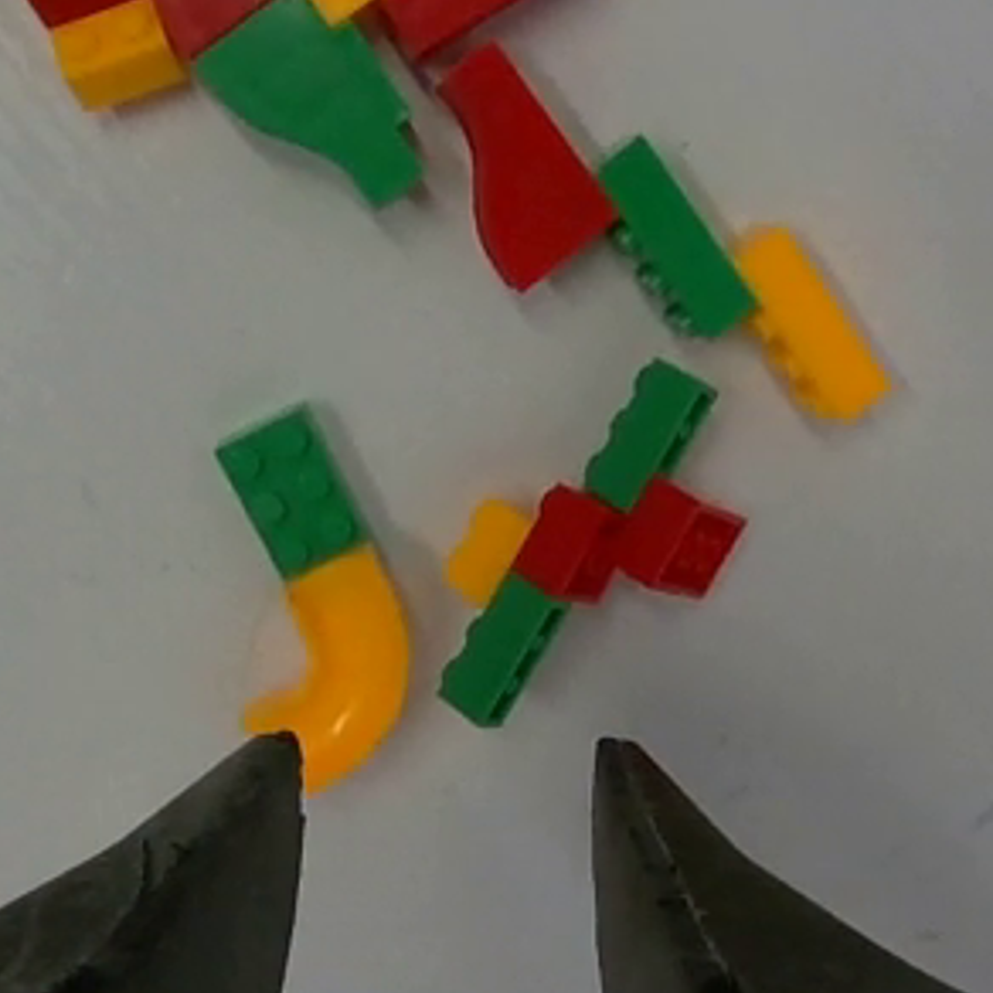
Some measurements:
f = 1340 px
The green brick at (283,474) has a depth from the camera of 21.2 cm.
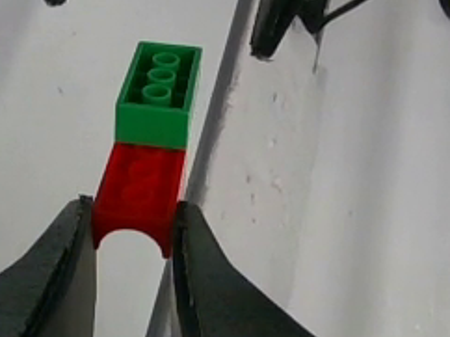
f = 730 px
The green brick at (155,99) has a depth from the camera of 15.6 cm.
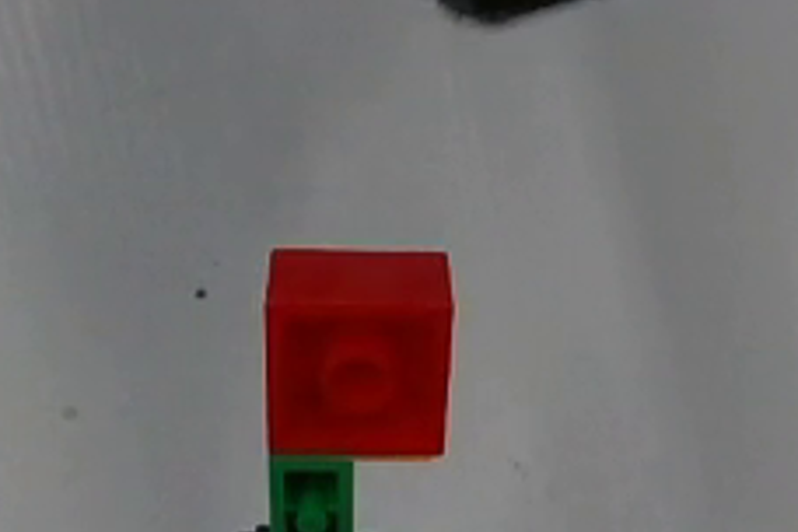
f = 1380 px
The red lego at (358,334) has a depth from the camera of 11.8 cm.
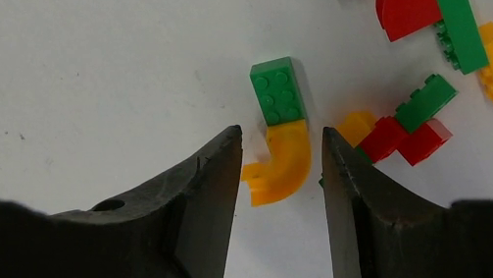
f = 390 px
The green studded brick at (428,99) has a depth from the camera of 14.5 cm.
